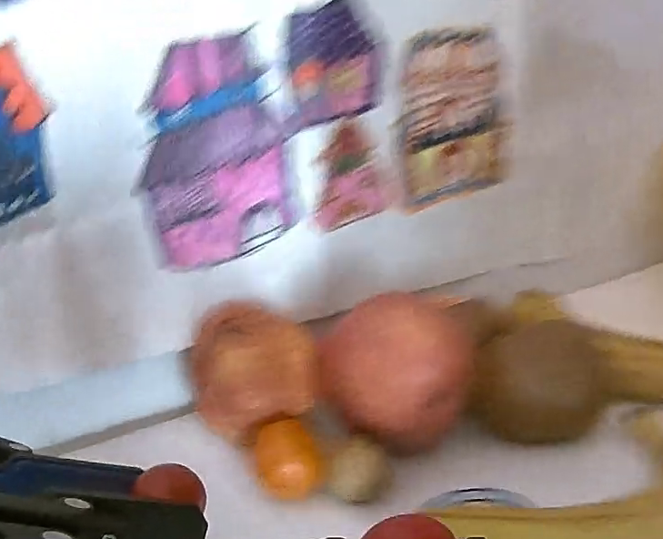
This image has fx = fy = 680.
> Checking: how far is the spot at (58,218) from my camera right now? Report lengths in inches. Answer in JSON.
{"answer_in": 11.4}
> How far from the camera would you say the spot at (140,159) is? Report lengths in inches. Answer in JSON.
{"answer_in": 11.9}
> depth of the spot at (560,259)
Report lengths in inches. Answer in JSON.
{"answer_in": 17.6}
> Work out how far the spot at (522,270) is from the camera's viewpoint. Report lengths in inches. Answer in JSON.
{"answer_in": 17.0}
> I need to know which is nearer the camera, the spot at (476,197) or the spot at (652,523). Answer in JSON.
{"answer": "spot at (652,523)"}
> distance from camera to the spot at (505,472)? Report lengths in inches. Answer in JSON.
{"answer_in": 11.0}
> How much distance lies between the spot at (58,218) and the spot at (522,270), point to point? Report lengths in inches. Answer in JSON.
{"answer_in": 11.2}
